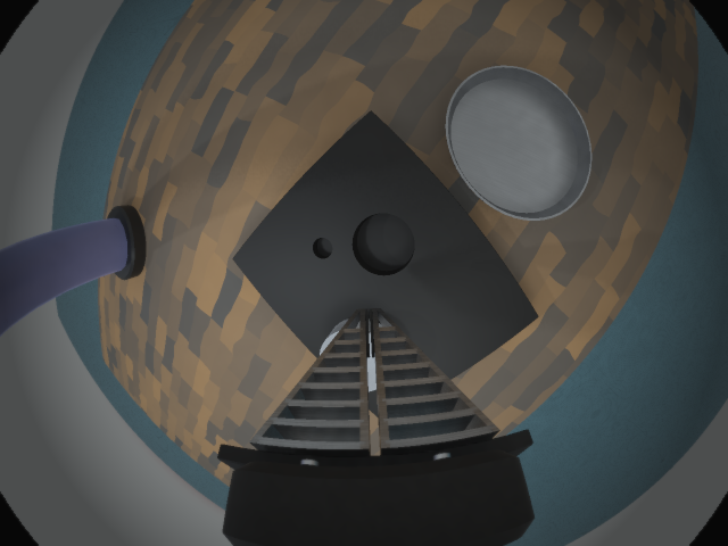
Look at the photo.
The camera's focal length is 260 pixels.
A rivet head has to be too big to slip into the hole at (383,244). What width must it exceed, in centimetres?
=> 3.9
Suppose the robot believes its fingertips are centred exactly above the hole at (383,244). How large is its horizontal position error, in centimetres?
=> 2.7
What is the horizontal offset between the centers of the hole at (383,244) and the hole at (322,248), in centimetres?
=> 3.9
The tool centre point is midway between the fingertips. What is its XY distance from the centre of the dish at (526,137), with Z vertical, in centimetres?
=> 13.4
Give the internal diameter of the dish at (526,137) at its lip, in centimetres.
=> 10.1
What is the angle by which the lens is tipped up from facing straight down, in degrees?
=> 18
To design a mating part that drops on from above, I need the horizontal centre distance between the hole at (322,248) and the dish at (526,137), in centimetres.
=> 14.9
